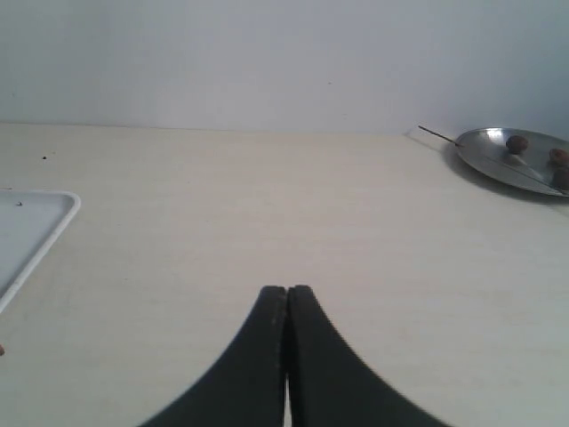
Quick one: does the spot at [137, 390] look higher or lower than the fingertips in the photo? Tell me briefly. In the photo, the spot at [137, 390] appears lower than the fingertips.
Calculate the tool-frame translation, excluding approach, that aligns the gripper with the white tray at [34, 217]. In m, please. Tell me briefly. You'd move 0.252 metres to the left and 0.105 metres down.
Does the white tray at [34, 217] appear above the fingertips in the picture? Yes.
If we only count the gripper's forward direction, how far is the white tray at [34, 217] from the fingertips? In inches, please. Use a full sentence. Projected onto the approach axis, the distance from the fingertips to the white tray at [34, 217] comes to 12.5 inches.
